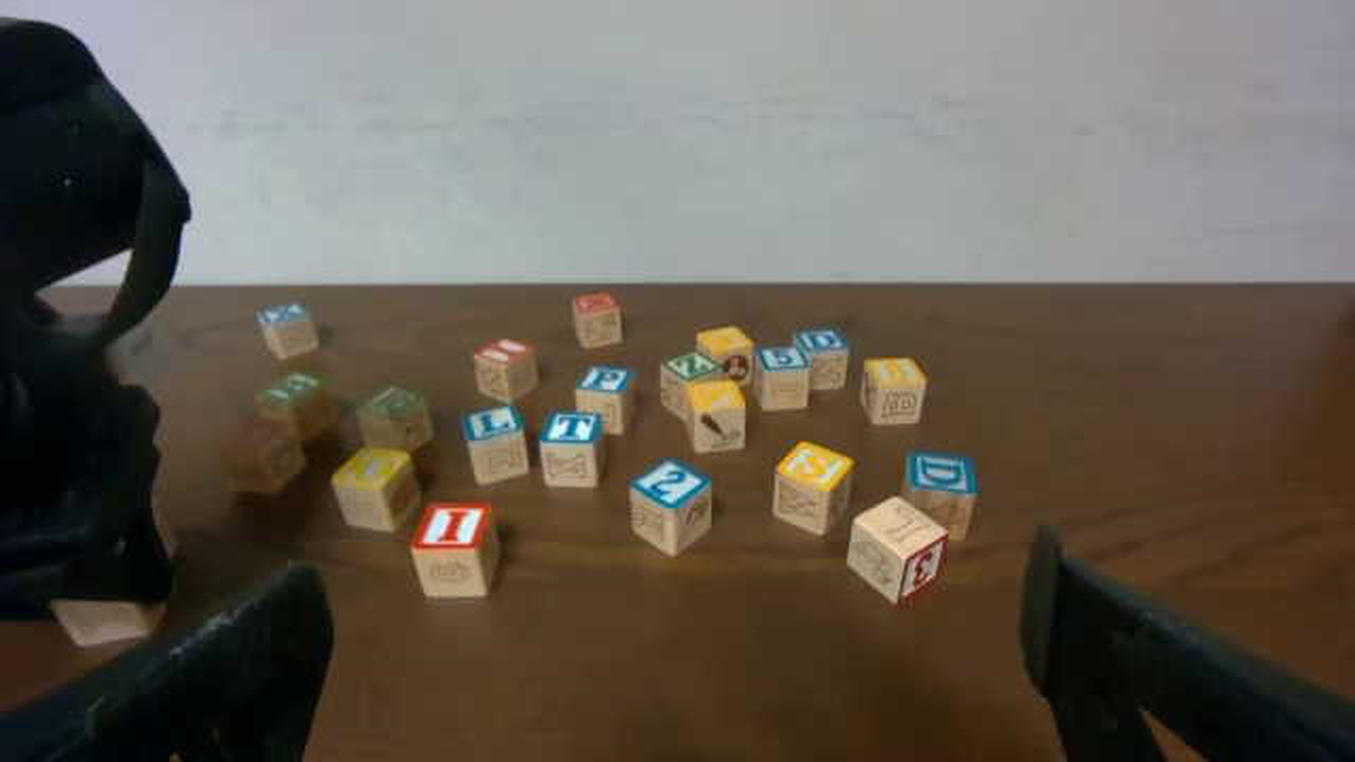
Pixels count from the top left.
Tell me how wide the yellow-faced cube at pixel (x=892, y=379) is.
3.6 cm.
